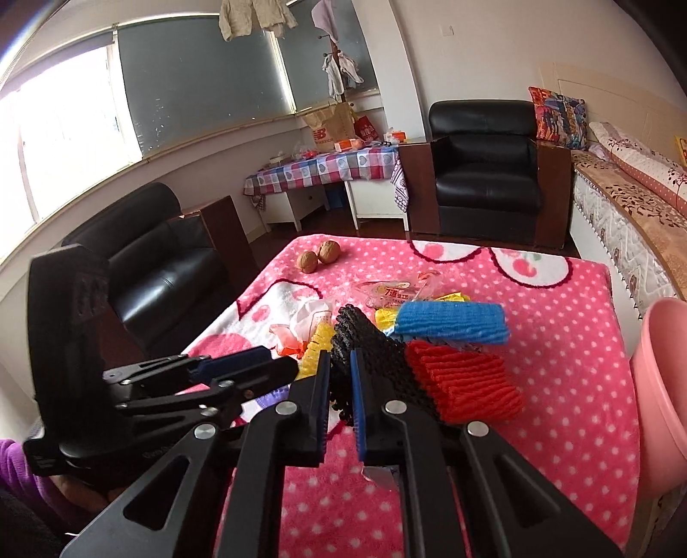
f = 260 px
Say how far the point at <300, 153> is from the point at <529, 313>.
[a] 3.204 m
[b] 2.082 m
[b] 2.082 m

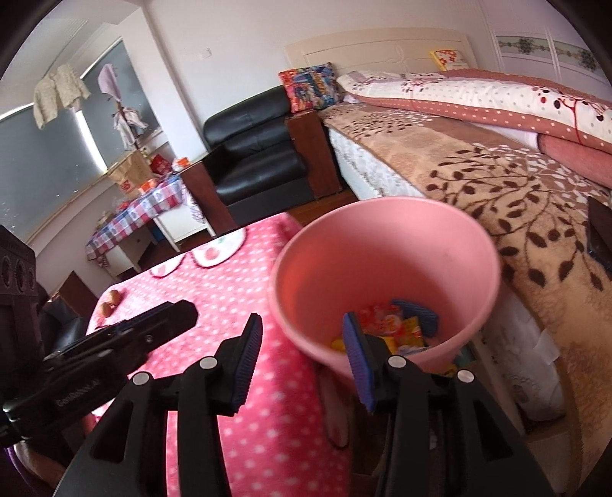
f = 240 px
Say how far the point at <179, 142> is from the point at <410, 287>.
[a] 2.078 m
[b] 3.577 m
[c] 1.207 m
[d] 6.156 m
[a] 2.078 m

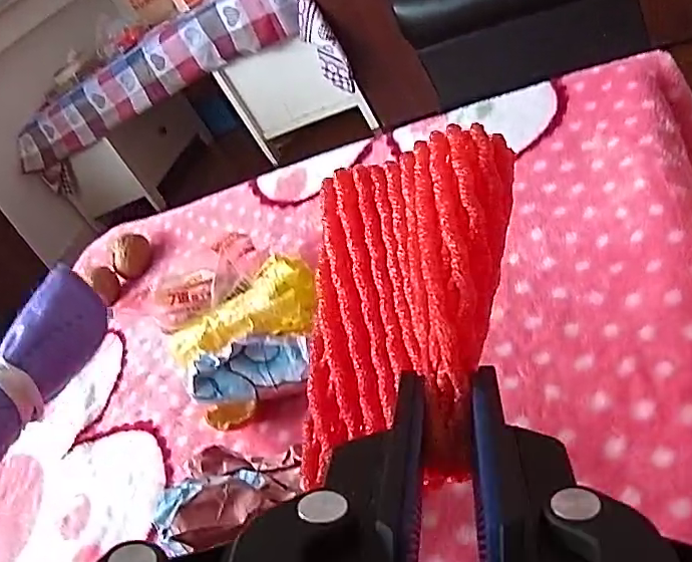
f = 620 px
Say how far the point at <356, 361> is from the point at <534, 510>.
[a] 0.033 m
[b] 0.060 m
[b] 0.060 m

